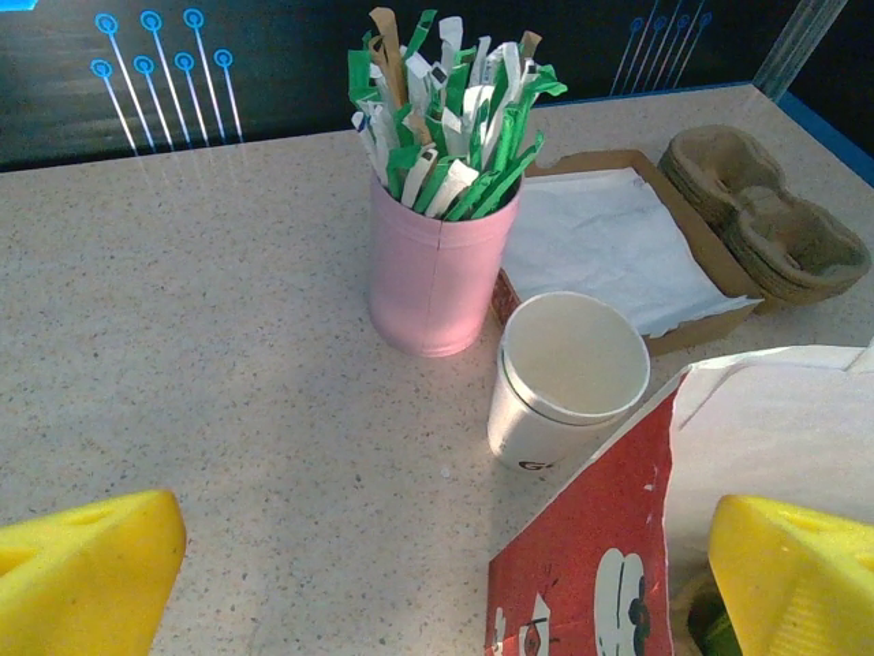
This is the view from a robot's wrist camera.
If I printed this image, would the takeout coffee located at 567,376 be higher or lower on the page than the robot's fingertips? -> higher
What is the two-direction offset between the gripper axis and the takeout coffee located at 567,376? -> right 3.5 inches, then down 5.3 inches
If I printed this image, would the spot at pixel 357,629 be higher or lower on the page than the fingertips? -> lower
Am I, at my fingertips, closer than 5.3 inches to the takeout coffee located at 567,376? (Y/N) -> N
